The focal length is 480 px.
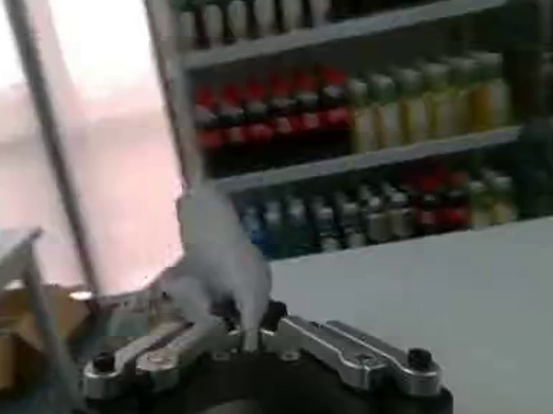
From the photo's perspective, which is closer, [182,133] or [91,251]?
[182,133]

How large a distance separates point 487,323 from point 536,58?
1.022 metres

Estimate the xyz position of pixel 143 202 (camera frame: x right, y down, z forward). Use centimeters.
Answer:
(-58.1, -1.9, 202.3)

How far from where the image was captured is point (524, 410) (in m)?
0.365

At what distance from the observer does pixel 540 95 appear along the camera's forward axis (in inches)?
49.95

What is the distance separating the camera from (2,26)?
1.768 metres

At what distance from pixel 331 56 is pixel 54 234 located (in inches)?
55.49

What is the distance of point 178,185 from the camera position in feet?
6.586

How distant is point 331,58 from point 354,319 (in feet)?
4.225

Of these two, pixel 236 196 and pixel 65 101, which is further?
pixel 65 101

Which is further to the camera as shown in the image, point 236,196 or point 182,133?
point 236,196

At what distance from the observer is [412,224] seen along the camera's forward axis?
1.450 m

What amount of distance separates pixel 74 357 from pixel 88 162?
0.816 metres

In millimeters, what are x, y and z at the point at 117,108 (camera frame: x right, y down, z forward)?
(-657, -406, 1892)

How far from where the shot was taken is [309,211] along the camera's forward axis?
151.2 cm

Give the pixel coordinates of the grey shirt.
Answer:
[220,245]

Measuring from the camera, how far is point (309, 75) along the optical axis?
143.2cm

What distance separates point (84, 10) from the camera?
176.9cm
